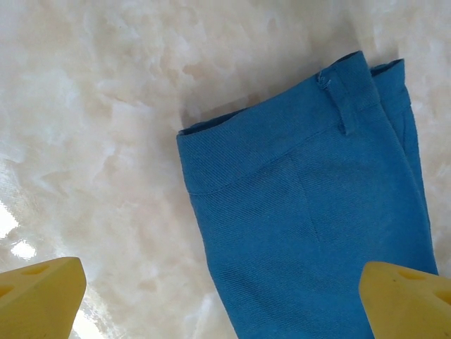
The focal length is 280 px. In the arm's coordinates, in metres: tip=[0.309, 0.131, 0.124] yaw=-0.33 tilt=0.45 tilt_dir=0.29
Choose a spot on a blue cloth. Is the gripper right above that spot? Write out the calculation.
Blue cloth: pixel (304, 181)
Where the gripper would land: (165, 190)
Gap right in the image: about 0.093 m
Gap up in the image: about 0.006 m
Image right, in the arm's axes = (cos(yaw), sin(yaw)) = (cos(-0.33), sin(-0.33)) = (0.946, -0.324)
Image up, in the arm's axes = (-sin(yaw), cos(yaw)) = (0.324, 0.946)
Move = gap right * image right + gap up * image up = 0.093 * (0.946, -0.324) + 0.006 * (0.324, 0.946) = (0.090, -0.024) m
Target = tip + move = (0.309, 0.131) + (0.090, -0.024) = (0.399, 0.107) m
Length of the move = sqrt(0.090^2 + (-0.024)^2) = 0.093 m
Lined up (within 0.02 m)? 0.093 >= 0.02, so no
